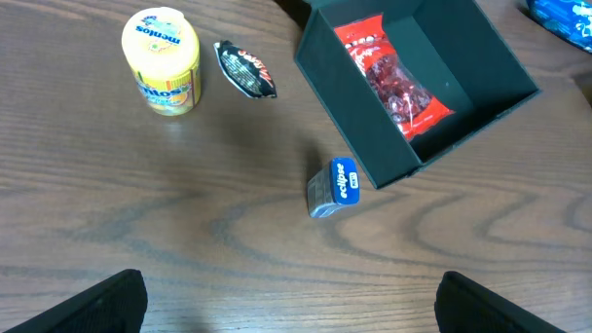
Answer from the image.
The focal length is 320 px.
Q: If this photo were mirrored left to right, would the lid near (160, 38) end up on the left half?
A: no
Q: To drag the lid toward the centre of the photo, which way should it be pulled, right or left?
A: right
